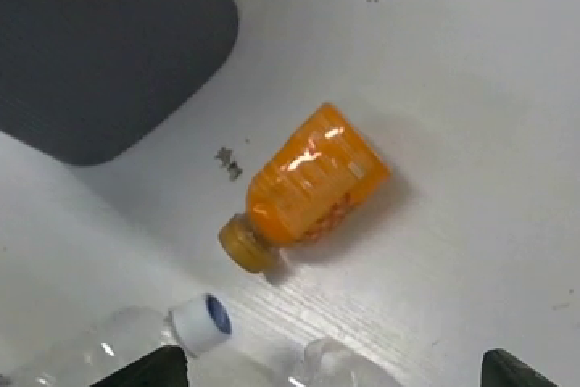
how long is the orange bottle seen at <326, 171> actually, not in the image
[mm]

115 mm

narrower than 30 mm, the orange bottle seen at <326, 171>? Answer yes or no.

No

